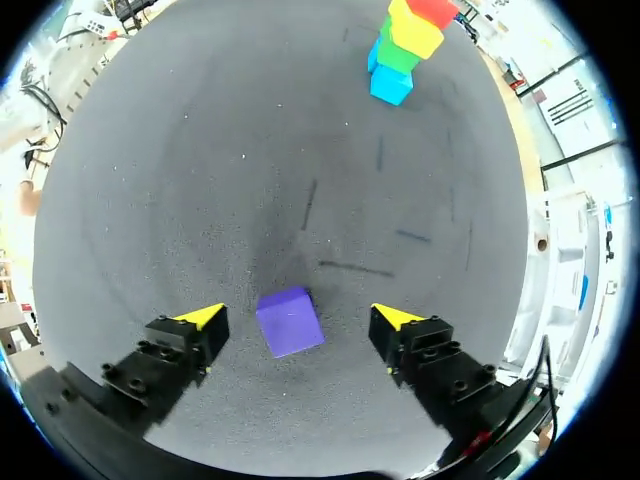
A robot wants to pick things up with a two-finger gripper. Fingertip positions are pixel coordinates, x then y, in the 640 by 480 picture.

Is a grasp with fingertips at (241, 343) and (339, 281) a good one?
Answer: Yes

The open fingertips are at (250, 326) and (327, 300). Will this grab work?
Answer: Yes

